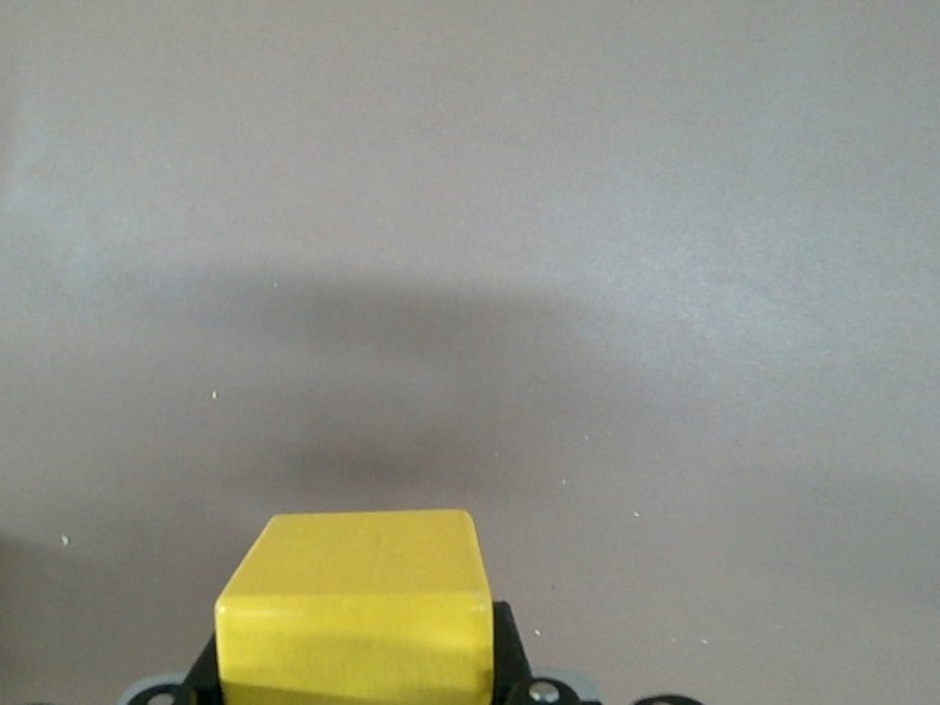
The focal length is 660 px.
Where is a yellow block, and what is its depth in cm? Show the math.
Position in the image: (353, 617)
Opposite edges: (218, 655), (491, 655)
Apparent size = 491 - 218 = 273 px
Real size ≈ 5.0 cm
Distance from the camera = focal length × real size / apparent size = 660 × 5.0 / 273 = 12.1 cm
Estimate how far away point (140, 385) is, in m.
0.42
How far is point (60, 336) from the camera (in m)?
0.42
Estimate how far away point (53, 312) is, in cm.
42.4
